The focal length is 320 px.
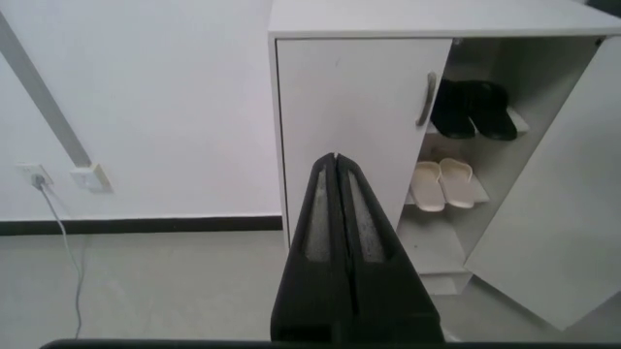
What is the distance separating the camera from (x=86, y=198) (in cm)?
101.2

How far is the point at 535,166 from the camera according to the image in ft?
2.024

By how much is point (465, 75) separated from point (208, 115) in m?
0.652

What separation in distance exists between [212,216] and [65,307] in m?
0.491

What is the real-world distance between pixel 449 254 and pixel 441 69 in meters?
0.634

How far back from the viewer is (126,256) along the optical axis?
1.061 meters

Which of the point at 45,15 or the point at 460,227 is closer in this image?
the point at 45,15

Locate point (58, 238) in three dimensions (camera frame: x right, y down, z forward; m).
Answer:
(-0.863, 0.211, 1.102)

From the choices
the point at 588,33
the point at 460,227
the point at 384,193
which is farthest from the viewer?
the point at 460,227

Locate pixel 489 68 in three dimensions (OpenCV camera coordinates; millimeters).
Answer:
(441, -268, 776)

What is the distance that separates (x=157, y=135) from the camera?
859 millimetres

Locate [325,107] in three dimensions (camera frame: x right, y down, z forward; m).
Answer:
(0.026, -0.110, 0.496)

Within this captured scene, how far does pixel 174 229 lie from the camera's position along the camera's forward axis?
3.647ft

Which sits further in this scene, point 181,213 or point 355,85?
point 181,213

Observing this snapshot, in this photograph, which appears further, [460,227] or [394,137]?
[460,227]

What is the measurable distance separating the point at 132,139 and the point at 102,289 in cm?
49.5

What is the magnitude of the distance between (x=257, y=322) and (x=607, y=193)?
0.861m

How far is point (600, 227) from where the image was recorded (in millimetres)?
595

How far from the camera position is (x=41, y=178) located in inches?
37.43

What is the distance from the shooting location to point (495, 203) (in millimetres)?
752

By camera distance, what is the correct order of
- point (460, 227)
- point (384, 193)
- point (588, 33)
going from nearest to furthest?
1. point (588, 33)
2. point (384, 193)
3. point (460, 227)

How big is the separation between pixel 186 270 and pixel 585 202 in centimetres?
103.8

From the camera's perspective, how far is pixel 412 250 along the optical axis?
0.926 meters
